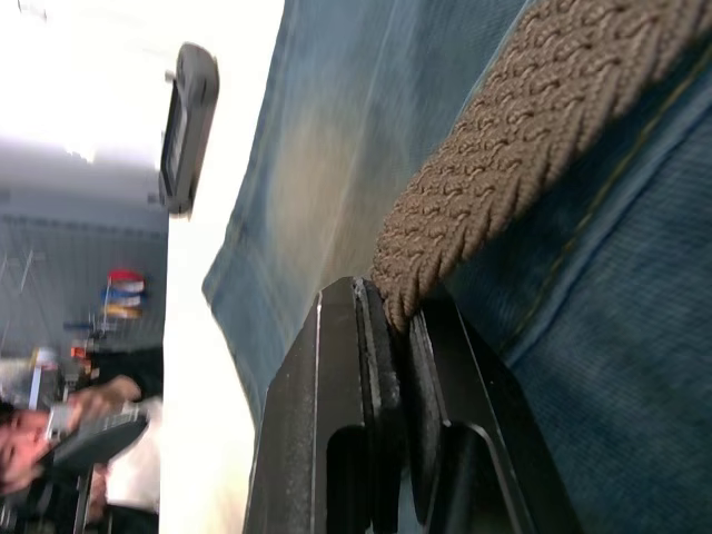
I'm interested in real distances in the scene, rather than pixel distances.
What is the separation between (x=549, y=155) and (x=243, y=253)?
10.57 inches

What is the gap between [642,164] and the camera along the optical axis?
67 mm

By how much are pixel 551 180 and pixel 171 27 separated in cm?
65.2

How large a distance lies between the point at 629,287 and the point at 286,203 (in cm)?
20.0

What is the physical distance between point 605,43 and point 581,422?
6.2 centimetres

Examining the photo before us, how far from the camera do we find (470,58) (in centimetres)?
11.6

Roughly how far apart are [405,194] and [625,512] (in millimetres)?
67

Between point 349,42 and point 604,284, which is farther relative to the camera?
point 349,42

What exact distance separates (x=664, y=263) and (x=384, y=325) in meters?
0.04

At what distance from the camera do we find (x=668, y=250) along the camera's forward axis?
66 mm

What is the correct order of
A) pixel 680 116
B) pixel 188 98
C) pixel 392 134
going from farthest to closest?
pixel 188 98 > pixel 392 134 > pixel 680 116

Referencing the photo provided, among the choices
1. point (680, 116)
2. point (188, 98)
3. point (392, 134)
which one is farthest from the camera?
point (188, 98)

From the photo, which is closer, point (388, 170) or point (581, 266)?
point (581, 266)

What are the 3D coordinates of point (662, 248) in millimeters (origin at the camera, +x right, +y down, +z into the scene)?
(47, -2, 67)

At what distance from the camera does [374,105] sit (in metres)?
0.16

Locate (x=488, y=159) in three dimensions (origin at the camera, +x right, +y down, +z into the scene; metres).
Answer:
(0.021, -0.017, 0.070)

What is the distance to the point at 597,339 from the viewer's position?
75mm

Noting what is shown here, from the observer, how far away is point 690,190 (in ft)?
0.21

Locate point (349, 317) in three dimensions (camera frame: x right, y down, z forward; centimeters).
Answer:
(-0.1, 0.9, 7.2)

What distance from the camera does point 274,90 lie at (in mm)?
286

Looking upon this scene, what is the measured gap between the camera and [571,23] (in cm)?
6.6

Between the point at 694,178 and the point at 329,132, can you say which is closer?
the point at 694,178

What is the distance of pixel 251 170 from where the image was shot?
1.026 feet
